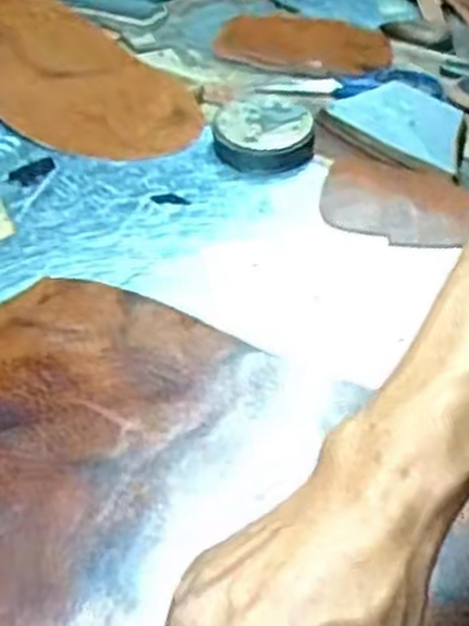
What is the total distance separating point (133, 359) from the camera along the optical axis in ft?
1.623

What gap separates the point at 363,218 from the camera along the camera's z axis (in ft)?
1.947

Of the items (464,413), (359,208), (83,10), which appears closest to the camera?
(464,413)

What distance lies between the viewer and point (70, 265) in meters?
0.561

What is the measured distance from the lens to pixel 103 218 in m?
0.596

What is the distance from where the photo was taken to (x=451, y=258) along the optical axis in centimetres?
55.5

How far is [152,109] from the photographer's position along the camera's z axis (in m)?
0.693

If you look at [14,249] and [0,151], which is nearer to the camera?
[14,249]

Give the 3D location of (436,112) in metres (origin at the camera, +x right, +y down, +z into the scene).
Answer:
(0.167, -0.166, 0.702)

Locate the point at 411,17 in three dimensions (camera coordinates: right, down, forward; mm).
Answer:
(195, -324, 927)

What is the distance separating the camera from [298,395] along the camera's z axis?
0.480m

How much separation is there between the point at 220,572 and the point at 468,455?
0.095 m

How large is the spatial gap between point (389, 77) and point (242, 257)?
29.6 cm

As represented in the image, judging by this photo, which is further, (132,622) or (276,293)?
(276,293)

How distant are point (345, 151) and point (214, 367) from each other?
0.833 ft

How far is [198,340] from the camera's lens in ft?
1.658

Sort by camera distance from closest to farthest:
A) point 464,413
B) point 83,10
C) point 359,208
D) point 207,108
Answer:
1. point 464,413
2. point 359,208
3. point 207,108
4. point 83,10

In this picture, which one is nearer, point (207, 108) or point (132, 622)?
point (132, 622)

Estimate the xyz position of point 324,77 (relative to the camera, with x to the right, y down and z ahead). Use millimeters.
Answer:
(82, -214, 773)

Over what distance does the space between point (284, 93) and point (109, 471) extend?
0.449 meters

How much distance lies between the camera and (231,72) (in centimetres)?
79.1

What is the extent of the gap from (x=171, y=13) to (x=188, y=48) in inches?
2.34

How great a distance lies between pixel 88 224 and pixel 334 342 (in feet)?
0.636
